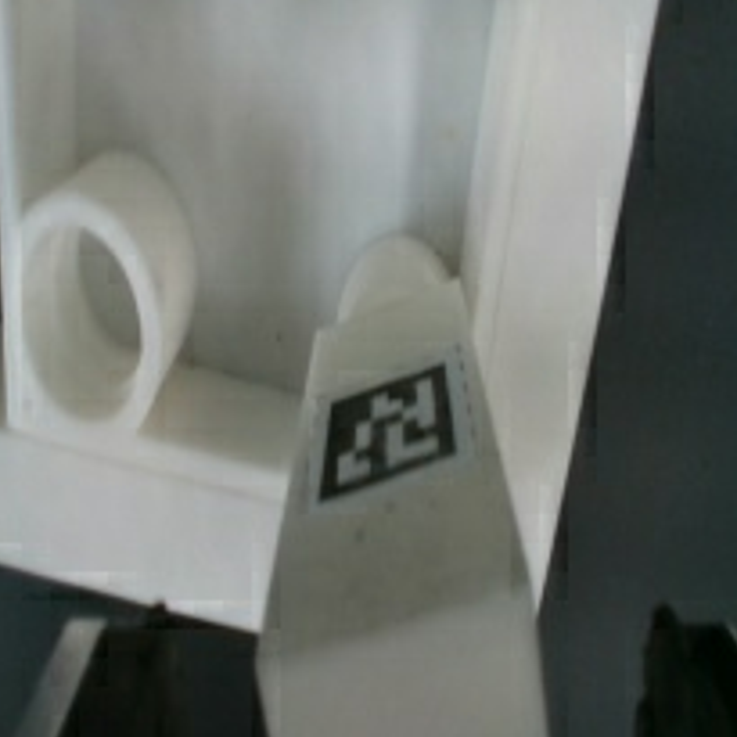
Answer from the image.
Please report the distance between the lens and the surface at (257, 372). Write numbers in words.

one hundred fifty-one millimetres

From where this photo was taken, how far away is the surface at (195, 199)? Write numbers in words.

one hundred forty-one millimetres

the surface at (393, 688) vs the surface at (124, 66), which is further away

the surface at (124, 66)

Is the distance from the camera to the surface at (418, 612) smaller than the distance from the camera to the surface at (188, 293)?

yep

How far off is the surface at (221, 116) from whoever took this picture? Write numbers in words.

one hundred thirty-seven millimetres

